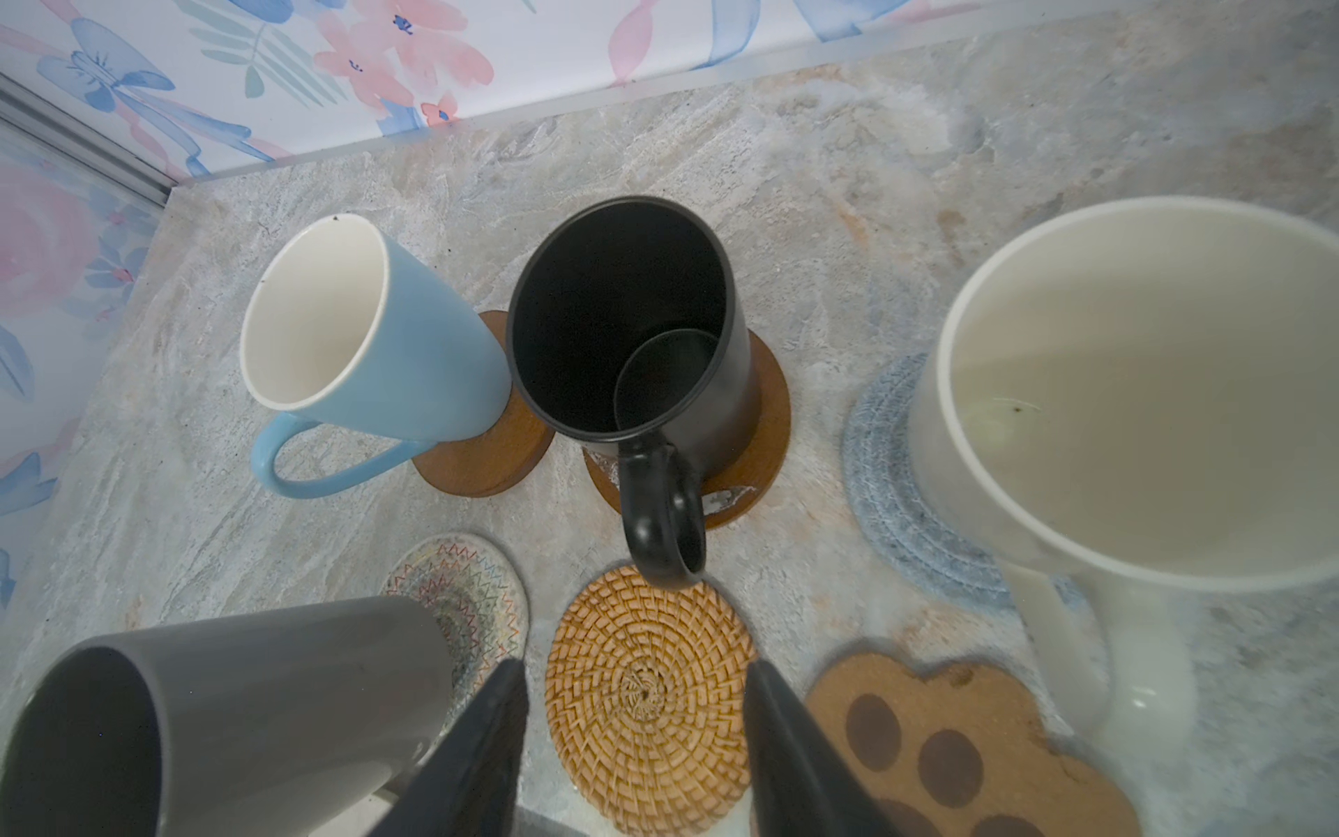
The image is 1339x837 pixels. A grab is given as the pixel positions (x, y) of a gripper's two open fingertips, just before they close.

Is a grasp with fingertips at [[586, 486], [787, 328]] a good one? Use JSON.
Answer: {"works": true}

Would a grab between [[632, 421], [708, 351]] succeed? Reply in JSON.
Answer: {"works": false, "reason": "too_narrow"}

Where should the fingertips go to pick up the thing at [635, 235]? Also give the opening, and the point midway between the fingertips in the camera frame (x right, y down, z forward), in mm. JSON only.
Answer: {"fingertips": [[569, 458], [768, 306]], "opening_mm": 90, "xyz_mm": [12, -11, 174]}

